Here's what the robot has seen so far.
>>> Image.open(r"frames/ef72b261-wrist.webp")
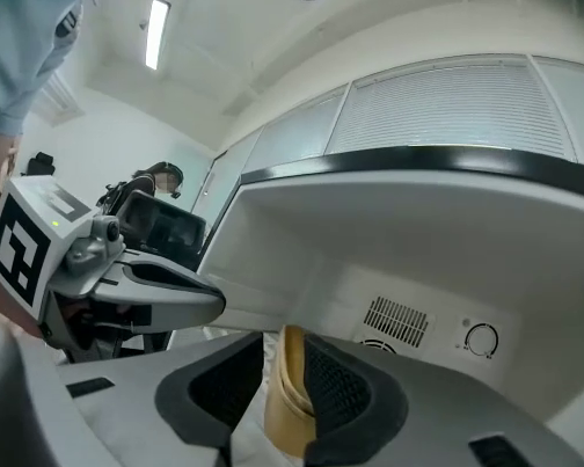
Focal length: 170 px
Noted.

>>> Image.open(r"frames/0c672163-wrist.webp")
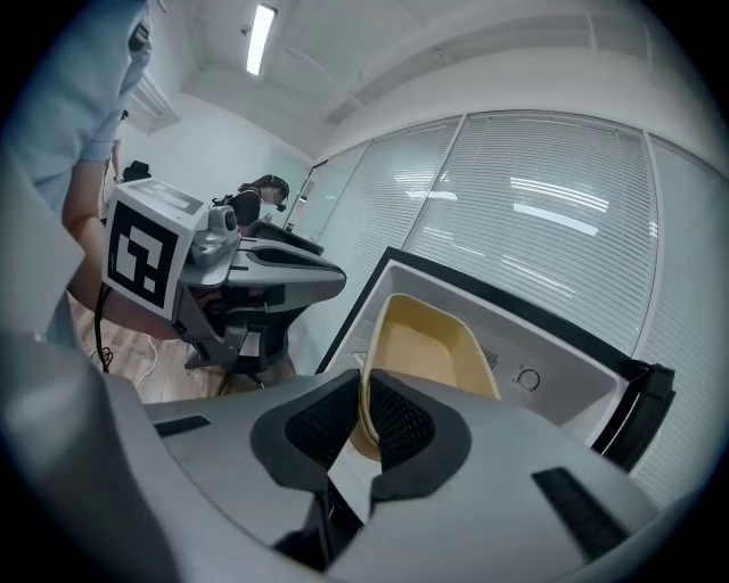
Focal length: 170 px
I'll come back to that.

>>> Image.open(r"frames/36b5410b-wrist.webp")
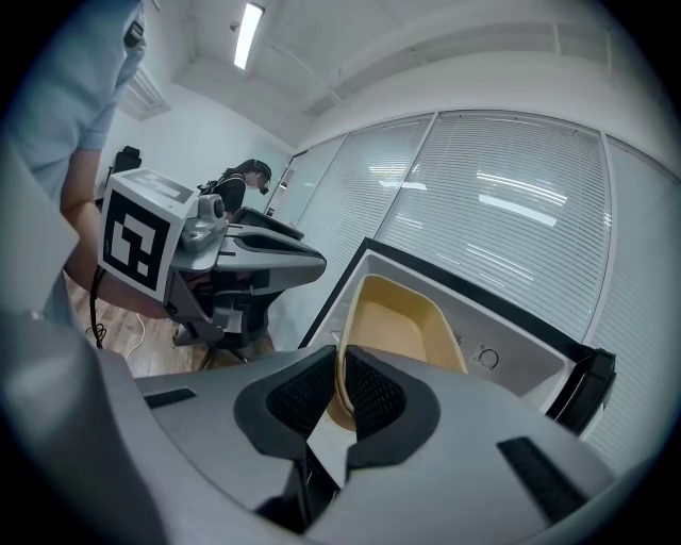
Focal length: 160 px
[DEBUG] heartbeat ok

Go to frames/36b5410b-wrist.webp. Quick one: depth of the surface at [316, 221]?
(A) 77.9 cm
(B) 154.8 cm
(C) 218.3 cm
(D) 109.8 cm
B
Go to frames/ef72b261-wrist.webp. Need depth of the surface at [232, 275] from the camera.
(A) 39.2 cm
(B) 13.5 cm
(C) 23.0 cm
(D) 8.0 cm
C
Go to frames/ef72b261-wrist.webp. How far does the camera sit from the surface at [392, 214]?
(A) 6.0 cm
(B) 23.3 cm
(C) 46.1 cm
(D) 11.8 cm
D
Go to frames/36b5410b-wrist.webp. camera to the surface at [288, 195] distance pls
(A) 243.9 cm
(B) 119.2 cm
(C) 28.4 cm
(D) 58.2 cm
A
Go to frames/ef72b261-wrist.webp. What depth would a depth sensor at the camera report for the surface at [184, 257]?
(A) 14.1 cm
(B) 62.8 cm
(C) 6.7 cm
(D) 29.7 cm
B
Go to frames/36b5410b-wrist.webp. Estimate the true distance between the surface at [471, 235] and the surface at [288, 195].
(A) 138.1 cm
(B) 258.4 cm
B
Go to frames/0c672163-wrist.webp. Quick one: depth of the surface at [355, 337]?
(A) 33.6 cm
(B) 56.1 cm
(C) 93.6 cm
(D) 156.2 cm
A
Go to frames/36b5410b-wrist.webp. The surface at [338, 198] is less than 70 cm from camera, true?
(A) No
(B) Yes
A
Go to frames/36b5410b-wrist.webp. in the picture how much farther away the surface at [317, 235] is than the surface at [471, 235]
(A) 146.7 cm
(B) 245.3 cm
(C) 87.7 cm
C
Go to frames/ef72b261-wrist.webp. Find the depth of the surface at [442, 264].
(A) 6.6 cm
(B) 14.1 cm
B
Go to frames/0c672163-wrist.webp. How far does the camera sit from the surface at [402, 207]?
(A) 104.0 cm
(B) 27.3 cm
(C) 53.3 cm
A
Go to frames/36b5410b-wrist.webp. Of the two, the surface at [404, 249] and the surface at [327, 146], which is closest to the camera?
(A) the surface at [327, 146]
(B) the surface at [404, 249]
B
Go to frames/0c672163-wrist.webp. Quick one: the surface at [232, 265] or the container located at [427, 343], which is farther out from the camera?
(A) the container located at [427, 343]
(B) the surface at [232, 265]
A
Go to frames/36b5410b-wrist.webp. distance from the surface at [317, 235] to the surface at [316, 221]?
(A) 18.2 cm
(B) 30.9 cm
A
